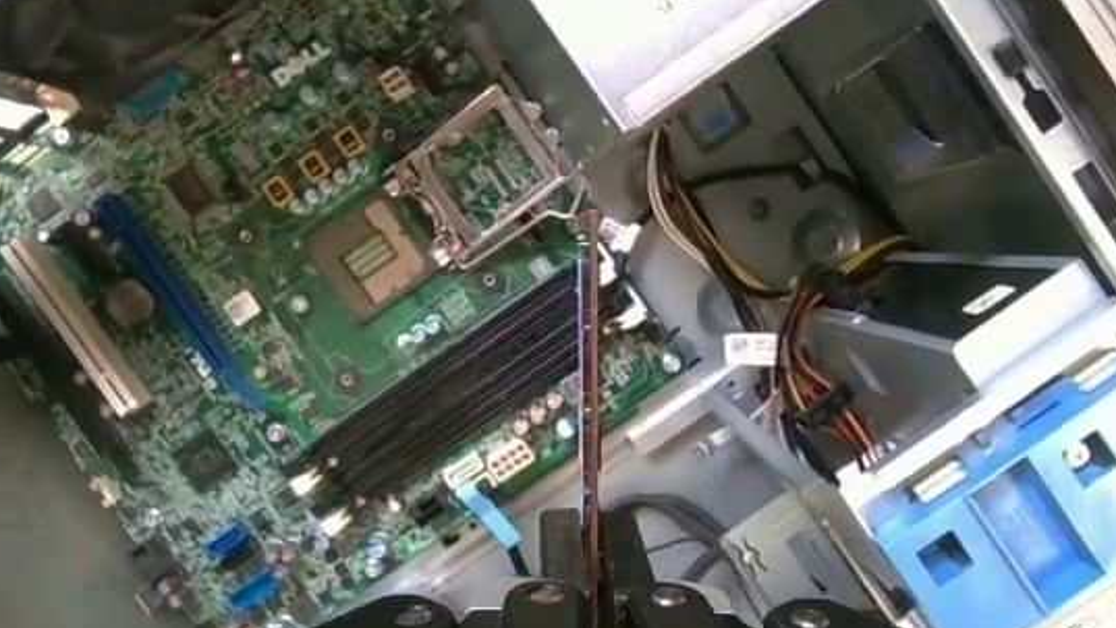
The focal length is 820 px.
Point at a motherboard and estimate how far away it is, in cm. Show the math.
Position in the image: (274, 284)
Edges: (70, 450), (554, 143)
Span in pixels = √((554 − 70)² + (450 − 143)²) = 573 px
Actual span ≈ 24.8 cm
Distance = focal length × actual span ÷ span in pixels = 820 × 24.8 ÷ 573 = 35.5 cm
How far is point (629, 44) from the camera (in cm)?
20.5
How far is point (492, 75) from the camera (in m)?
0.350
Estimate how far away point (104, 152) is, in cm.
34.9
